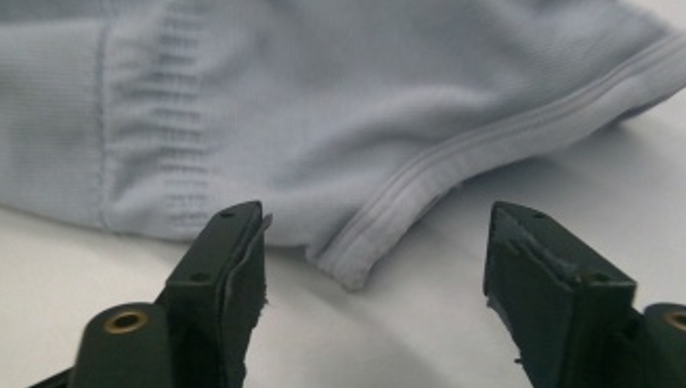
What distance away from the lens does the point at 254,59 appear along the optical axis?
0.154m

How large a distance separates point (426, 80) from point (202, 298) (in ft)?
0.337

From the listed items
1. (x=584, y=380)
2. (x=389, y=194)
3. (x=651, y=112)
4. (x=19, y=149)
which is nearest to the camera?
(x=584, y=380)

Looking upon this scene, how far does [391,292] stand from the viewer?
0.141 metres

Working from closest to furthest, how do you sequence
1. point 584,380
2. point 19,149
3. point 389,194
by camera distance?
point 584,380
point 389,194
point 19,149

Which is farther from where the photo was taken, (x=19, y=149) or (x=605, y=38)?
(x=19, y=149)

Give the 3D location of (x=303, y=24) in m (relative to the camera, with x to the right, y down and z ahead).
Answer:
(-0.013, -0.055, 0.148)

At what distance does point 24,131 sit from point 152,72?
0.165 feet

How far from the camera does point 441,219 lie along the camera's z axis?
0.521 ft

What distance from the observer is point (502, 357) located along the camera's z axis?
0.420 feet

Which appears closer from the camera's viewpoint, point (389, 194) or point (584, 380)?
point (584, 380)

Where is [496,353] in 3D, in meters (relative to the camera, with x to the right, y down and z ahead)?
(0.043, 0.045, 0.128)

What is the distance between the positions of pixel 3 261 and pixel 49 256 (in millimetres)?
15

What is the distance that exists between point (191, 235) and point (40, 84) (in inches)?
2.88

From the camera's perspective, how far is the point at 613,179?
0.170m

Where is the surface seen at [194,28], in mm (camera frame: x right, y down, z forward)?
(-50, -56, 153)

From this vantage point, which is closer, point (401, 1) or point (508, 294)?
point (508, 294)

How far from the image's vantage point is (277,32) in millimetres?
152

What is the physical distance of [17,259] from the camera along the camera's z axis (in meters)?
0.148

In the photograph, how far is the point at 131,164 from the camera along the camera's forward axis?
0.152 metres

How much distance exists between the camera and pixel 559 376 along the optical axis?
70 mm

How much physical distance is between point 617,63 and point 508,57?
35 millimetres

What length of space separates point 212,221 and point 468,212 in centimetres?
9.9
